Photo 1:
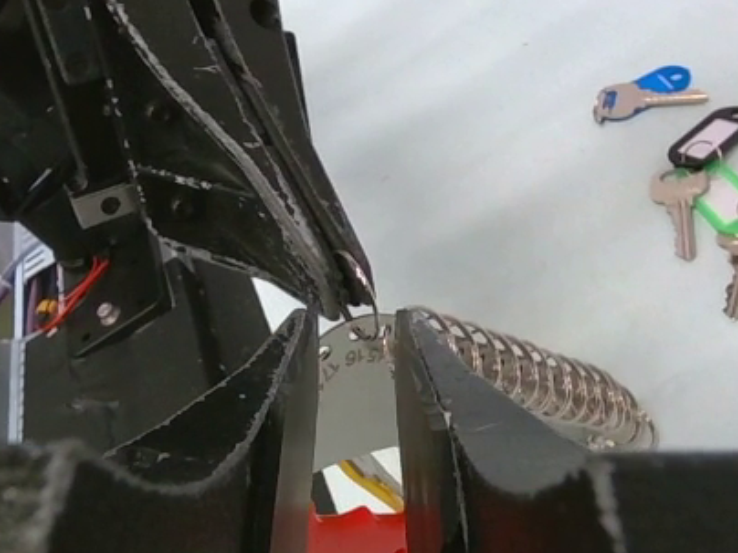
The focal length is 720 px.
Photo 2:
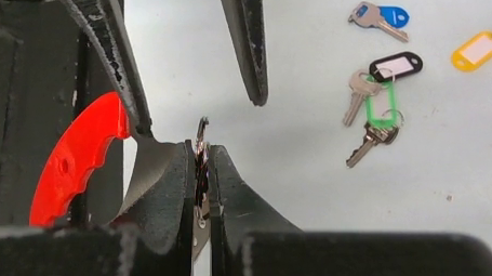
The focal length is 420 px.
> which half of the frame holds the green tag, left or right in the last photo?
Right
